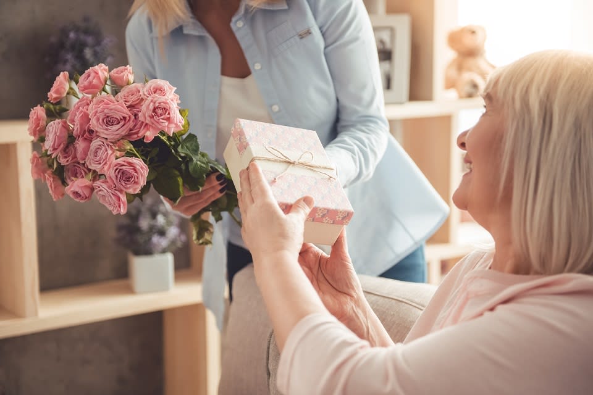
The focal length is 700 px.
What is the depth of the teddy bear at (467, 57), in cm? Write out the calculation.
Endpoints: (469, 25), (469, 97)
True size ≈ 27.4 cm
Size in pixels = 97 − 25 = 72 px
Depth = focal length × true size / size in pixels = 700 × 27.4 / 72 = 266.4 cm
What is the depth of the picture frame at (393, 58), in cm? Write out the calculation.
Endpoints: (390, 14), (394, 103)
True size ≈ 31.1 cm
Size in pixels = √((394 − 390)² + (103 − 14)²) = 89 px
Depth = focal length × true size / size in pixels = 700 × 31.1 / 89 = 244.6 cm
